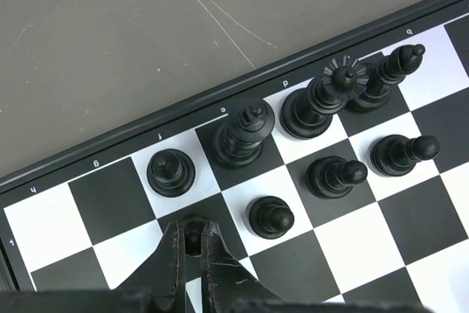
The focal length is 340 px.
Q1. How much does the small black pawn at pixel (x=396, y=154) measure along its longest side?
A1. 3.0cm

Q2. Jaw opening for the small black pawn at pixel (x=396, y=154)?
A2. 1.8cm

